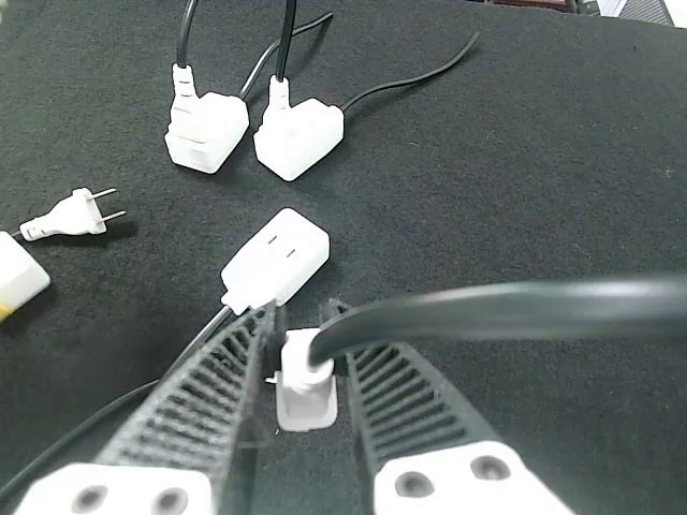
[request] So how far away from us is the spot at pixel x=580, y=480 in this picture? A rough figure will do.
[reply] ~7 in
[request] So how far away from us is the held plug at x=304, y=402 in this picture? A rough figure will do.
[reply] ~4 in
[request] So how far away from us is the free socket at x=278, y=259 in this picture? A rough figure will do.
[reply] ~9 in
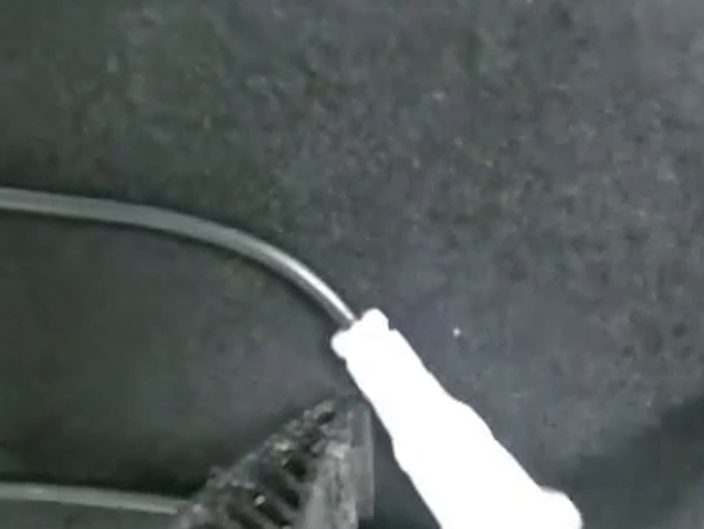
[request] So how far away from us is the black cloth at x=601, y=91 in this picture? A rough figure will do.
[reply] ~4 in
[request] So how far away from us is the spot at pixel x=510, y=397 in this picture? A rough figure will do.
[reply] ~5 in
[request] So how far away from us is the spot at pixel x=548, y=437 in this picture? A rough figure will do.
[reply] ~5 in
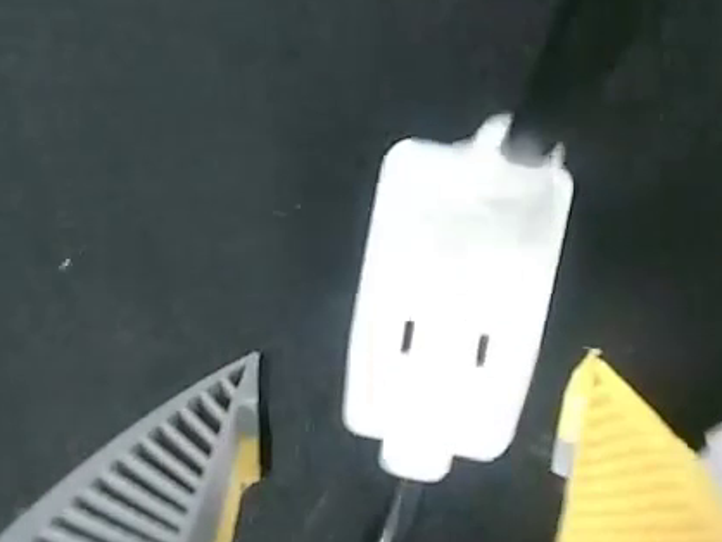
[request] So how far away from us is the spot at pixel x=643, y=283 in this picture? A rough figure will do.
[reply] ~5 in
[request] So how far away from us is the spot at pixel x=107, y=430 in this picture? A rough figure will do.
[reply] ~6 in
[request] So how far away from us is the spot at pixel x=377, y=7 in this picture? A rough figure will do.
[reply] ~5 in
